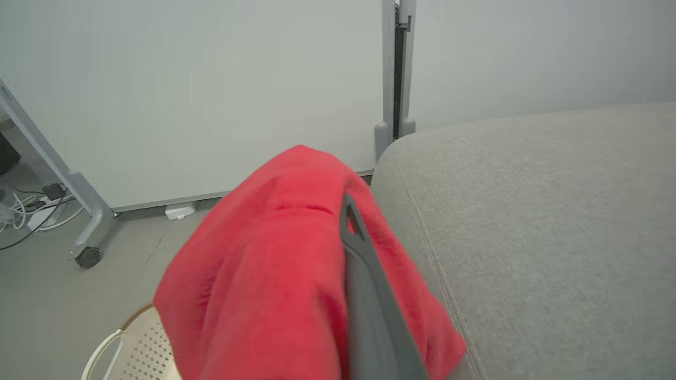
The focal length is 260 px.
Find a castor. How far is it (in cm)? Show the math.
Location: (88, 257)
Opposite edges: (80, 266), (98, 248)
Apparent size = √((98 − 80)² + (266 − 248)²) = 25 px
Actual size ≈ 6.9 cm
Depth = focal length × actual size ÷ apparent size = 260 × 6.9 ÷ 25 = 71.8 cm
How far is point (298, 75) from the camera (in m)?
0.64
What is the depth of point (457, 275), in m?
0.24
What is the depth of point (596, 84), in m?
0.70
